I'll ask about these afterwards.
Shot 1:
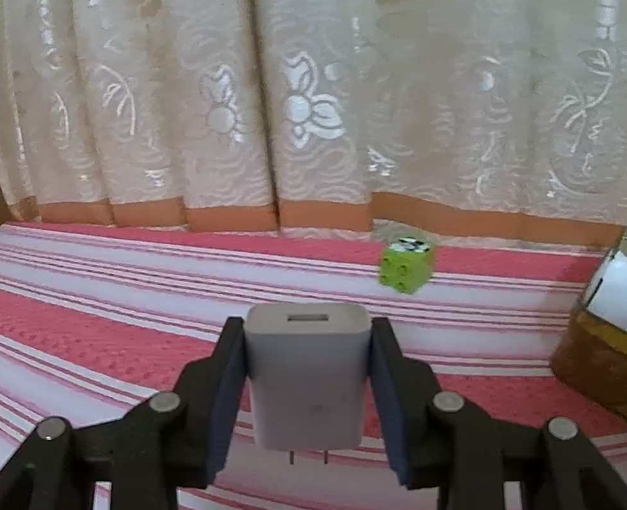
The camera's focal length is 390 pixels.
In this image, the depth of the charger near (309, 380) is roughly 11 cm.
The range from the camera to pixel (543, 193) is 34 cm.
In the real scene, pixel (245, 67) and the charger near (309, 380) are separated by 27 cm, point to point.
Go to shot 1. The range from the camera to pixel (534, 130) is 32 cm.
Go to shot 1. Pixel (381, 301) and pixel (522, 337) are 11 cm apart.
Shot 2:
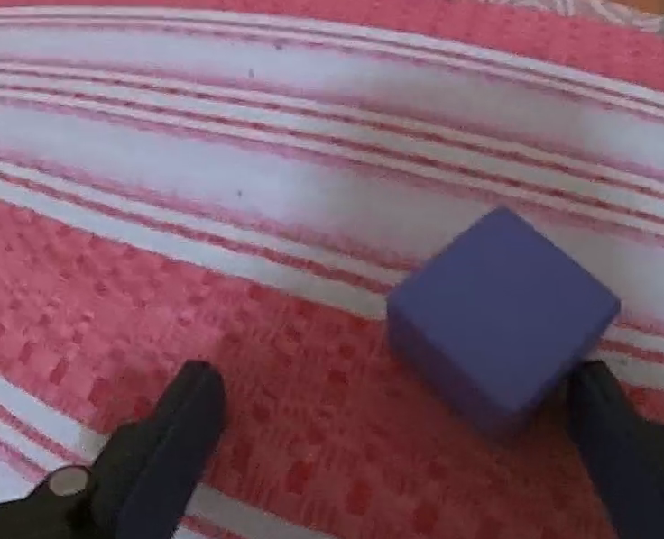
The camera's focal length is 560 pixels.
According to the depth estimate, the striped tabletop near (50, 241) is 16 cm from the camera.
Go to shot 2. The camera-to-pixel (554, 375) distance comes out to 10 cm.
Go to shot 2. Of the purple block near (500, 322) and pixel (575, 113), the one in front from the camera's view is the purple block near (500, 322).
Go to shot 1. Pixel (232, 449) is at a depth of 18 cm.
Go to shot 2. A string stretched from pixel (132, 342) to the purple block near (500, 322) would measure 9 cm.
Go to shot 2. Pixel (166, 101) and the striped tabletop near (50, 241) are 7 cm apart.
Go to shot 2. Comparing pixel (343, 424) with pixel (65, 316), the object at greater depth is pixel (65, 316).
